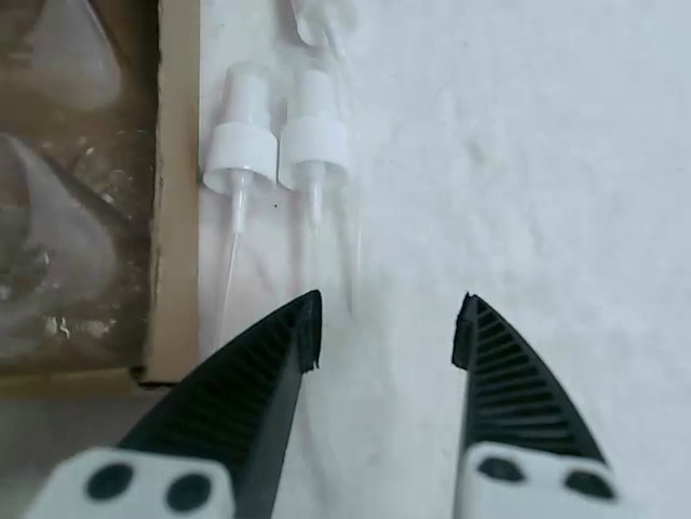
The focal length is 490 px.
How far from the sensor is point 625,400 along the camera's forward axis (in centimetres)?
16.1

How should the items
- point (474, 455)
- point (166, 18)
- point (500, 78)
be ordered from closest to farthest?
point (474, 455) → point (166, 18) → point (500, 78)

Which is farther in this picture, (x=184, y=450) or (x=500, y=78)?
(x=500, y=78)

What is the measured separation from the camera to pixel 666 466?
6.11 inches

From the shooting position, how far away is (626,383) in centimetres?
16.2

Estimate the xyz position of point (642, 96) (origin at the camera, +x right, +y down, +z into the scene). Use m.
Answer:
(0.114, -0.065, 0.193)

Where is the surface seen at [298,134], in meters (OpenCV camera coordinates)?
(-0.019, -0.043, 0.165)

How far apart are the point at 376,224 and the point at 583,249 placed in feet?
0.244

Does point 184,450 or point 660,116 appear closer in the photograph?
point 184,450

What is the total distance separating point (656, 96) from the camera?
193mm

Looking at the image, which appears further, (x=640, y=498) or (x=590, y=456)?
(x=640, y=498)

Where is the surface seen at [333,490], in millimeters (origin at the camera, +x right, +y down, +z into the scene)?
(-7, 72, 152)

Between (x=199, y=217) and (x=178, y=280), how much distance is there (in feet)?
0.118

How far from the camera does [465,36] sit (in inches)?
7.83

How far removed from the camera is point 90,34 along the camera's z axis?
184 millimetres

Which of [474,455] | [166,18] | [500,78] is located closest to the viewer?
[474,455]

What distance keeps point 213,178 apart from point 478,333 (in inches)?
4.04

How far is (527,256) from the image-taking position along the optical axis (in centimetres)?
17.3

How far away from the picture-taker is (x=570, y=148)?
18.5 centimetres

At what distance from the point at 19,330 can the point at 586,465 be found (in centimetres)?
17.0

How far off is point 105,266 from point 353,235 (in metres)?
0.085

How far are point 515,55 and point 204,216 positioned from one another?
13.8cm

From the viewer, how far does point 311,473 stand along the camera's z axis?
154 mm
